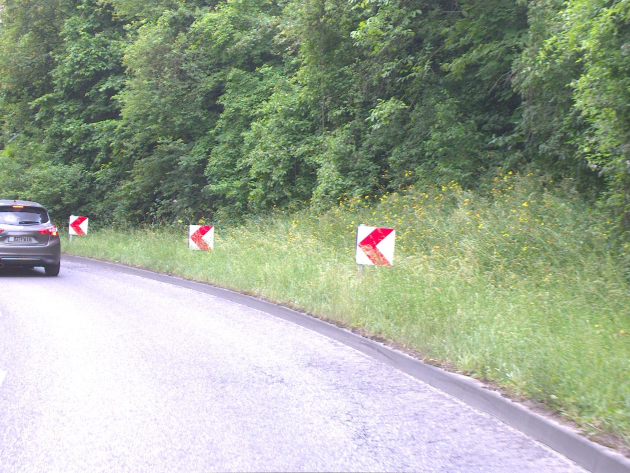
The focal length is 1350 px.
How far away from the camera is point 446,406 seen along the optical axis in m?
10.7

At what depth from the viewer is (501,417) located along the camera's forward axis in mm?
9845

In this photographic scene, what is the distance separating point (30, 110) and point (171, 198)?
13168 mm

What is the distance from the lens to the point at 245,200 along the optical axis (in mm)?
33295

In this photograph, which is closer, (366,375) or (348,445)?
(348,445)

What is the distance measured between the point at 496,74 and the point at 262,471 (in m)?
15.3

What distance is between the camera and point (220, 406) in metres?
10.5

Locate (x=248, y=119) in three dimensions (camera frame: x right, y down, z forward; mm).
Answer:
(-1570, -2751, 31918)

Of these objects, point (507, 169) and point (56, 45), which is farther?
point (56, 45)

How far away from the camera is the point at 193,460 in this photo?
8.28 meters

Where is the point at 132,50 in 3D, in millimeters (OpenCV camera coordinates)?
(-5362, -5422, 39620)

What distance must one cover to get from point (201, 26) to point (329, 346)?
22139 millimetres

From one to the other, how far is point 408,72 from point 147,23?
57.6 ft

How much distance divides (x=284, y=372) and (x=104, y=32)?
1220 inches

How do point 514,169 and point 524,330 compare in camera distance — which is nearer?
point 524,330

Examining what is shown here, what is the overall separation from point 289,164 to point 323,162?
4.95 feet

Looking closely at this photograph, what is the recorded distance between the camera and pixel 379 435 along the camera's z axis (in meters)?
9.26

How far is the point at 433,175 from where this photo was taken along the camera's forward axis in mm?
23854

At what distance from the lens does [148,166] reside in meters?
35.4

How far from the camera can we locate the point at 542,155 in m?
22.1

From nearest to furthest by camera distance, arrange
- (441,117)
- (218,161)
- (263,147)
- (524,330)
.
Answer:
(524,330) < (441,117) < (263,147) < (218,161)

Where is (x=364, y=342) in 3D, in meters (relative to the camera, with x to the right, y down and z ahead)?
(0.54, 1.14, 14.66)

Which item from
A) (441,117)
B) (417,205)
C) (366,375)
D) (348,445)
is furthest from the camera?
(441,117)
